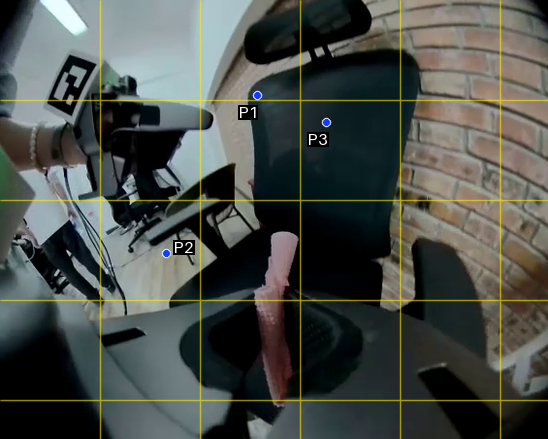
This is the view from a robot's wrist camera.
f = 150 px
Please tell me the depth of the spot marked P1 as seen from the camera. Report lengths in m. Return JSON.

{"value_m": 0.432}

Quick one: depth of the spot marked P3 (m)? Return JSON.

{"value_m": 0.340}

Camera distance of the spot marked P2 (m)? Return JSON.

{"value_m": 1.278}

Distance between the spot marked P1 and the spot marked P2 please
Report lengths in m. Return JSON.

{"value_m": 1.545}

